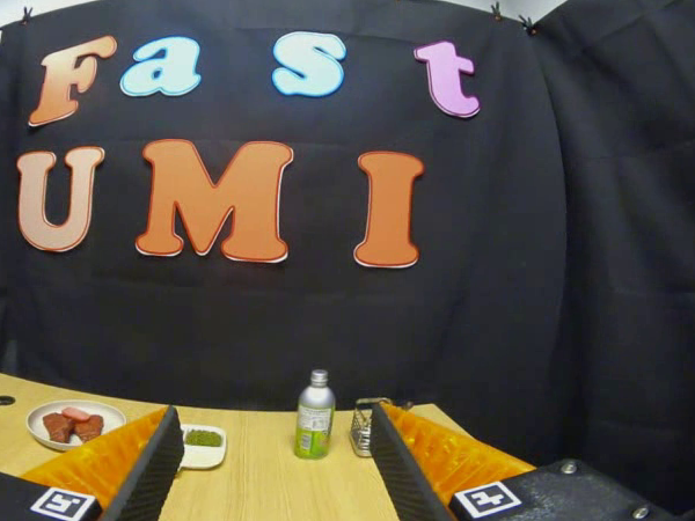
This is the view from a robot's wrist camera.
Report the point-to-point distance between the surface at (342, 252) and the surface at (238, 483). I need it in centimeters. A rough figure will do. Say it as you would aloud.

sixty-two centimetres

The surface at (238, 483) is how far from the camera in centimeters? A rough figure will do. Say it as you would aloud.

forty-eight centimetres

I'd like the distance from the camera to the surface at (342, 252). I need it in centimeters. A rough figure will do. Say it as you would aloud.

ninety-one centimetres

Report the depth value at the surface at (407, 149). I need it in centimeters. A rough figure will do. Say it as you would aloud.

ninety-five centimetres

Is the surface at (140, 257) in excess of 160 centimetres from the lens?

no

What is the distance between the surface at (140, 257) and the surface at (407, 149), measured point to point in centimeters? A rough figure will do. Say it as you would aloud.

seventy-five centimetres

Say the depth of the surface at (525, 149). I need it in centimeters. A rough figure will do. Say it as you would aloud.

one hundred one centimetres

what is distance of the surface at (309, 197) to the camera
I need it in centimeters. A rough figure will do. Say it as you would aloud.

ninety centimetres

